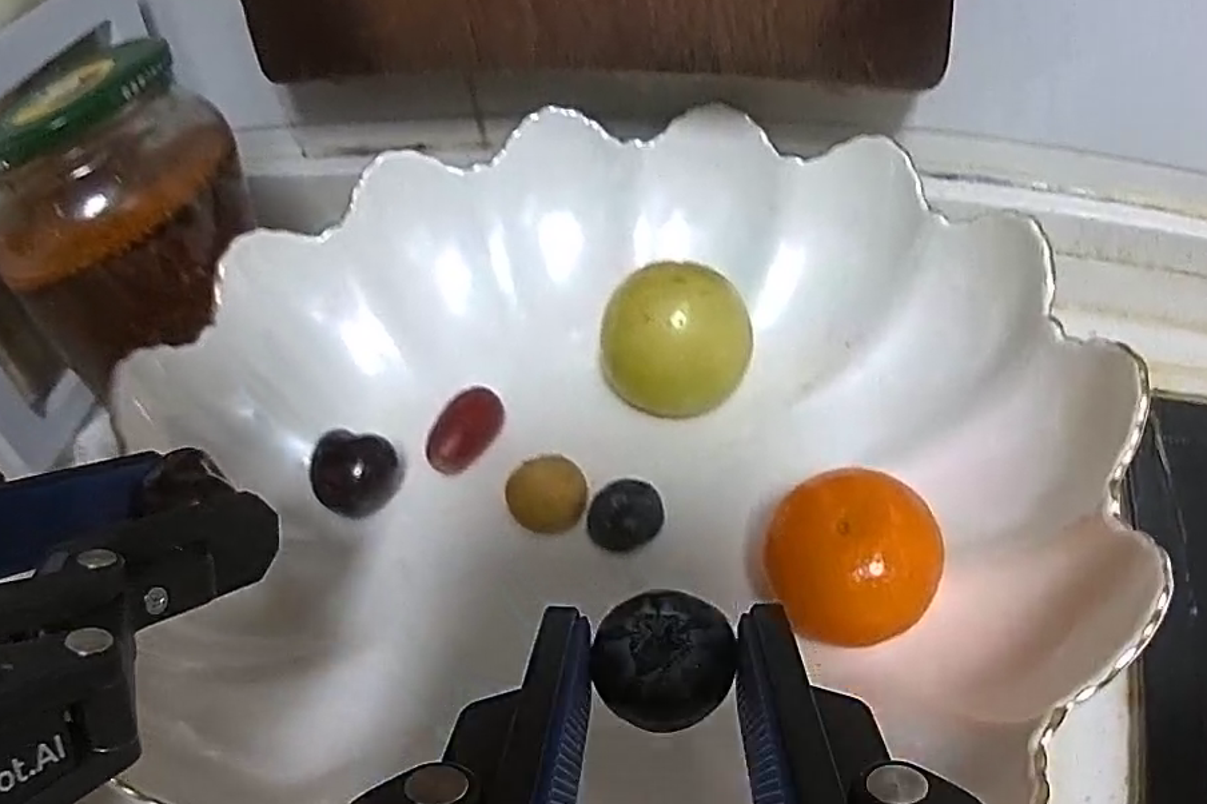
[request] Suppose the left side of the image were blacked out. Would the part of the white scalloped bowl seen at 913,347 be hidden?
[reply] No
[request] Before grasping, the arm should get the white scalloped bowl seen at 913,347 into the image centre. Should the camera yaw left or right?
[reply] Right
